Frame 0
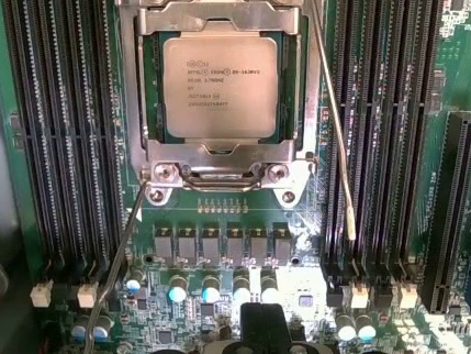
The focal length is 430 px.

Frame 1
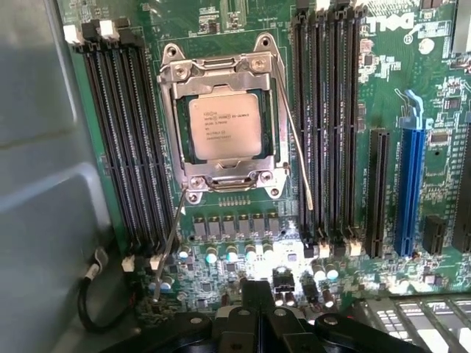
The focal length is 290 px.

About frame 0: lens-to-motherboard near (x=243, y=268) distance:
8 inches
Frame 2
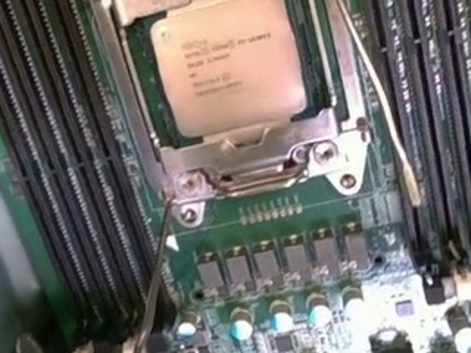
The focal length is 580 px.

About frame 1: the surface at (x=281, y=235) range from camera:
8 inches
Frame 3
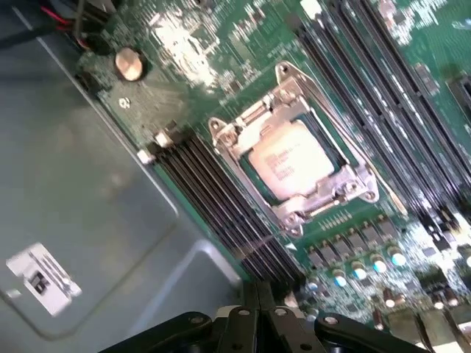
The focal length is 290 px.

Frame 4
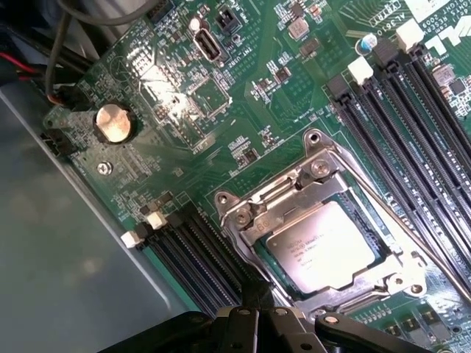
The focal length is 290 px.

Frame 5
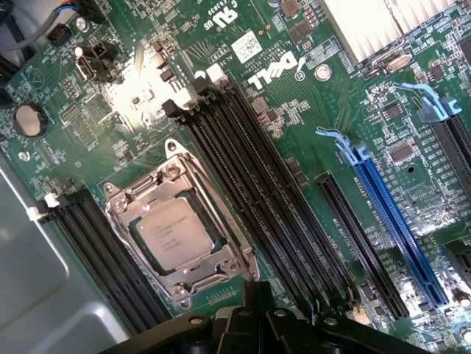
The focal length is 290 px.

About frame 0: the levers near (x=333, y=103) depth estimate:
7 inches
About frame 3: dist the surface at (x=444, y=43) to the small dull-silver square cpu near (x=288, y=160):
4 inches
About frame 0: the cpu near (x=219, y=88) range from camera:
6 inches
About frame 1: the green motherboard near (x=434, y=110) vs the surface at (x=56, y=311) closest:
the surface at (x=56, y=311)
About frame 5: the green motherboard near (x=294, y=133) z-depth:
6 inches
